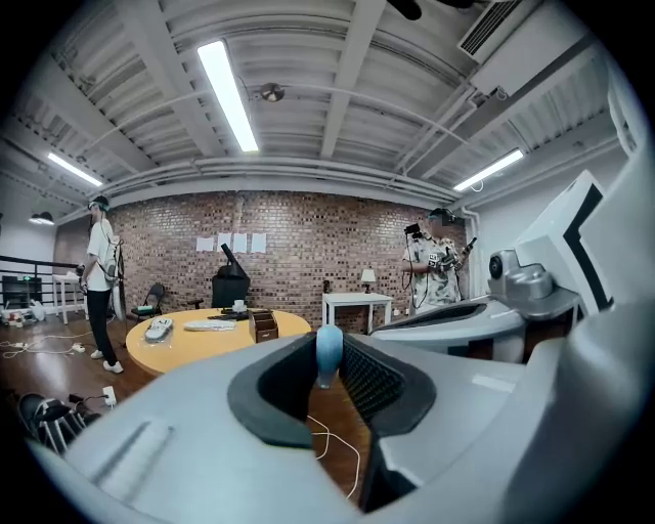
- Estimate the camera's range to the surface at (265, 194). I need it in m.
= 2.31
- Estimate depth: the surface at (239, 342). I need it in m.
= 0.57
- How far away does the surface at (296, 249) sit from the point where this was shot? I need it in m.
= 2.33
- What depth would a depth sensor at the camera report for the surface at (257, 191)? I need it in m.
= 2.29
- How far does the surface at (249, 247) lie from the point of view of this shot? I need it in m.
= 2.20
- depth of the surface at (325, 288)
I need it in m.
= 2.28
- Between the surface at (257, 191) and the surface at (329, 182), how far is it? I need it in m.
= 1.22
